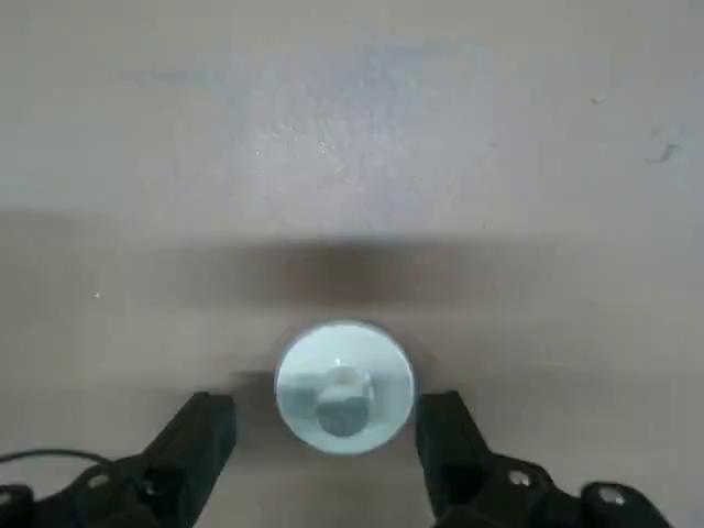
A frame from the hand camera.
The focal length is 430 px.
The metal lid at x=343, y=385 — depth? Close to 18 cm.
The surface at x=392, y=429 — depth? Close to 18 cm.
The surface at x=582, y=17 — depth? Close to 17 cm.
